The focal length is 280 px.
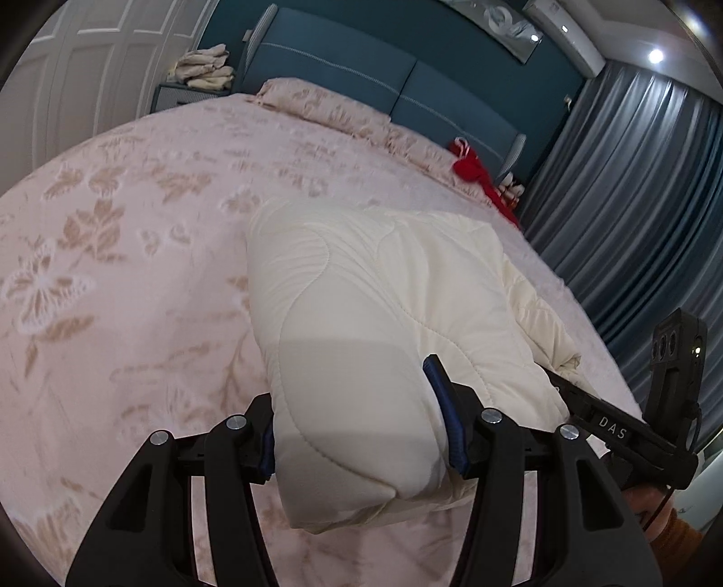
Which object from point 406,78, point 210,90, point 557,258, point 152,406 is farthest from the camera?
point 557,258

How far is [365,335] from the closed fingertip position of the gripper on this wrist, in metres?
0.042

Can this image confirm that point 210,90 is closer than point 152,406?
No

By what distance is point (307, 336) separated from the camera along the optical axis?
0.299 feet

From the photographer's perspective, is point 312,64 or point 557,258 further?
point 557,258

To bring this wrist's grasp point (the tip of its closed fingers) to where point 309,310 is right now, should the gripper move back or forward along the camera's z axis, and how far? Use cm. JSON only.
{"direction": "back", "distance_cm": 3.2}

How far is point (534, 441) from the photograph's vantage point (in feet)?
0.213

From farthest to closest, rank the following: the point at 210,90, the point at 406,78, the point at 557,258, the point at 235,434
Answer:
the point at 557,258 → the point at 406,78 → the point at 210,90 → the point at 235,434

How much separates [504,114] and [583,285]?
1.312 metres

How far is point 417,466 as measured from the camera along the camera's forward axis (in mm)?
71

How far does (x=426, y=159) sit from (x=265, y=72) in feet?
3.353

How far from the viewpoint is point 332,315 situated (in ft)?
0.316

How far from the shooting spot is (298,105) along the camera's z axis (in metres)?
1.001

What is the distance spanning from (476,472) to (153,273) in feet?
0.889

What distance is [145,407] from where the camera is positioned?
0.424ft

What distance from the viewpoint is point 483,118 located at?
1.480 meters

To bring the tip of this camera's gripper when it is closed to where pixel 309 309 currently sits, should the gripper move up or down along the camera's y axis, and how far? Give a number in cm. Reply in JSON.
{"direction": "up", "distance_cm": 2.9}

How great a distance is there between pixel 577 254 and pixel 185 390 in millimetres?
2029

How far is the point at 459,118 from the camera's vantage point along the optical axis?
145.4 cm

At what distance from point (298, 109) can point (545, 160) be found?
6.665 ft

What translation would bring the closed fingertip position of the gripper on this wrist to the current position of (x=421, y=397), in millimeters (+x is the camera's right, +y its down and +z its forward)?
(20, -1, -45)

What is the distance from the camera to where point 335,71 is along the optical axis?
1176 mm

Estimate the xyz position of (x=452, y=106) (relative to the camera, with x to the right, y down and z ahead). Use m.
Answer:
(0.580, -1.193, 1.411)

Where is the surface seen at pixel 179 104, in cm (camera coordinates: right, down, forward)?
(-101.4, -105.3, 103.0)

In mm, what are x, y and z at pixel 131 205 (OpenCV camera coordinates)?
(-276, -106, 238)

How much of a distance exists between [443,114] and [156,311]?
182.3cm

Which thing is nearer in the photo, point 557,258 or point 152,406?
point 152,406
